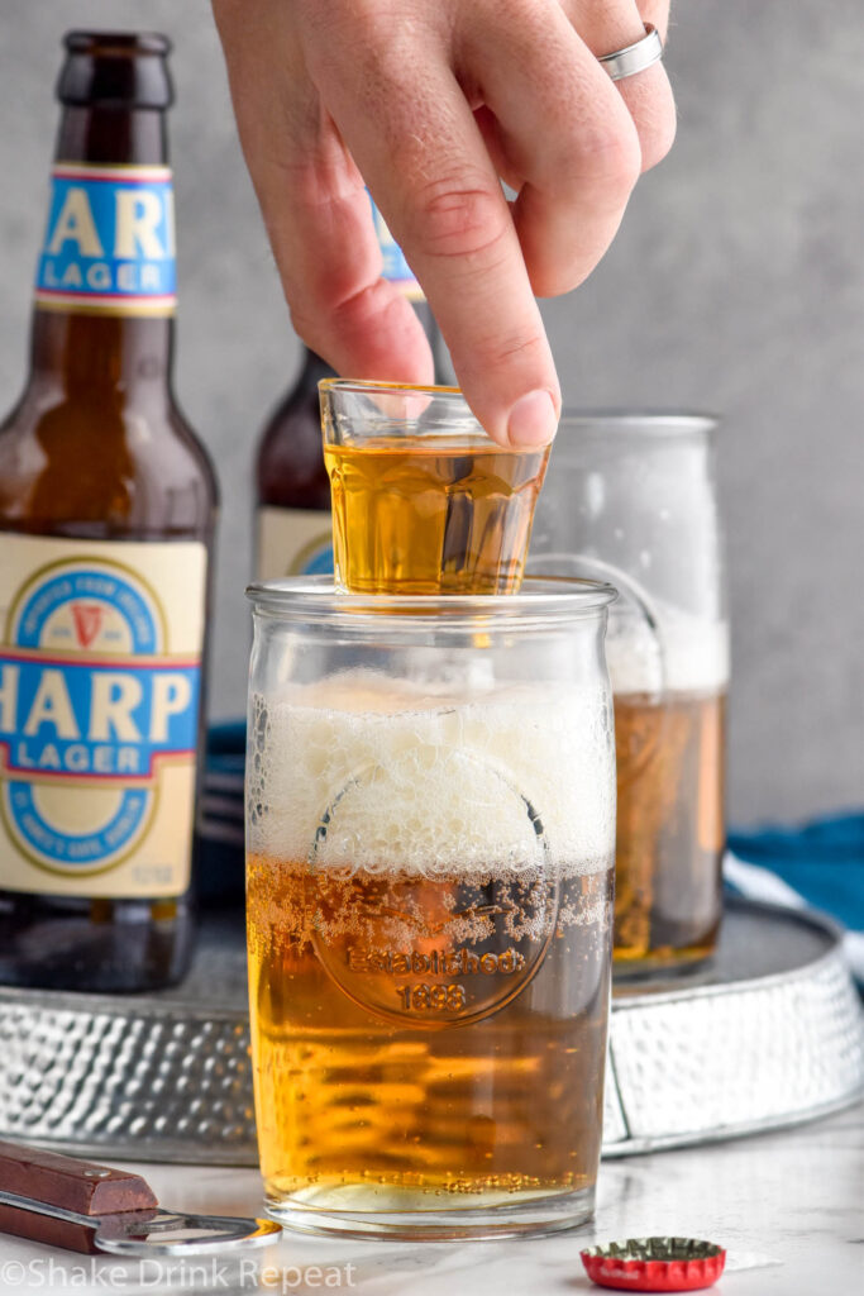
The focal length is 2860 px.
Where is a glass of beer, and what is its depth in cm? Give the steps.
Position in the image: (428, 905)
Edge pixels: (428, 599), (428, 1237)
Size in the image = 1237 - 599 = 638 px
Physical size ~ 14.0 cm
Distance = focal length * physical size / size in the image = 2860 * 14.0 / 638 = 62.8 cm
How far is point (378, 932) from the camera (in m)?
0.622
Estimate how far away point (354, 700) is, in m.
0.632
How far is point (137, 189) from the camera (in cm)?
80.3
